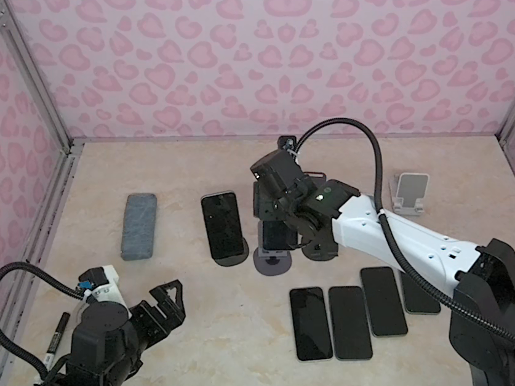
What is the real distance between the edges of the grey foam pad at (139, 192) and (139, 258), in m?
0.160
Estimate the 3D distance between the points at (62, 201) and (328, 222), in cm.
76.0
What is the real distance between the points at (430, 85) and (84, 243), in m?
0.908
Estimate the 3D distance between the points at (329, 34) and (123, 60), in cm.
47.9
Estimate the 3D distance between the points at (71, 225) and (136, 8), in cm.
50.5
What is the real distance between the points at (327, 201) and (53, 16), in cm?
73.9
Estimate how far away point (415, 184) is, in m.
1.031
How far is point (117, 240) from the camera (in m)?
1.013
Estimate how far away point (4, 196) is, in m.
1.000
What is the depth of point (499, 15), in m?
1.001
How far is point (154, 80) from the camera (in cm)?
112.3
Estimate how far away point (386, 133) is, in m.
1.267
